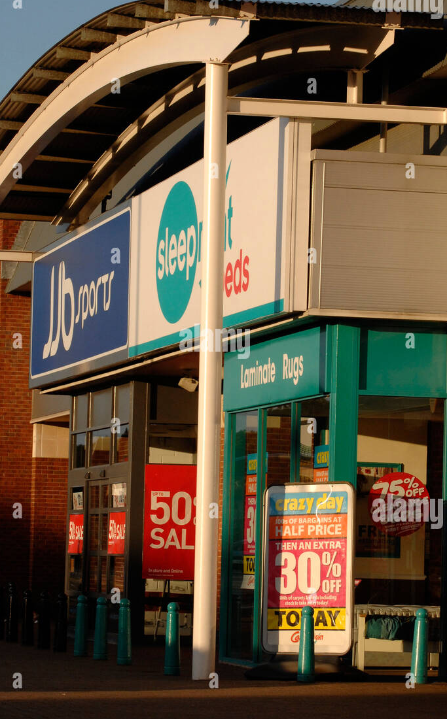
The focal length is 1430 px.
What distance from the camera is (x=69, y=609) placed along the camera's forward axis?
23.7m

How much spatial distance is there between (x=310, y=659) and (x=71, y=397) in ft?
37.5

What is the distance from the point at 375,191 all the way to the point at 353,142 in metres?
2.44

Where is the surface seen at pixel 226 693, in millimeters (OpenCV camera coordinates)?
(24, 3041, 13029)

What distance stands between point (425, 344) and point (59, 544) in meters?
14.4

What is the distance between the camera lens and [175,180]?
1747cm

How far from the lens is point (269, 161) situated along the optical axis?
1505 centimetres

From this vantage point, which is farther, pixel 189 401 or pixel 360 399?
pixel 189 401

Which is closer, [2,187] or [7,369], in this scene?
[2,187]

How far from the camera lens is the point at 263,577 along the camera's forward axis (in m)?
14.8

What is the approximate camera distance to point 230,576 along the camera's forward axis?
56.1 ft

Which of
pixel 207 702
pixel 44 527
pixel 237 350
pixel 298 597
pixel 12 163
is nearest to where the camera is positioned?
pixel 207 702

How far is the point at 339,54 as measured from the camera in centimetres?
1500

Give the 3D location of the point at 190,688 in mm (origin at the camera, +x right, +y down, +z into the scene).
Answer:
(-312, 3086, 13402)

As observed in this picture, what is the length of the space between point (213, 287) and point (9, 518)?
1536cm

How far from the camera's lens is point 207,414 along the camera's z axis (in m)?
14.0

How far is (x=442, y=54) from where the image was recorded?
14.5m

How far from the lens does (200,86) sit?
17.6m

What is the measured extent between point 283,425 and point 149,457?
15.5 ft

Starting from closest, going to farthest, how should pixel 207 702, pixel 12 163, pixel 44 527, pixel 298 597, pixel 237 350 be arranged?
pixel 207 702 < pixel 298 597 < pixel 237 350 < pixel 12 163 < pixel 44 527

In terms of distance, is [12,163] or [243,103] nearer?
[243,103]

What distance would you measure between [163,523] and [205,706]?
8277mm

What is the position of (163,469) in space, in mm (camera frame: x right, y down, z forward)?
(-847, 1551, 20155)
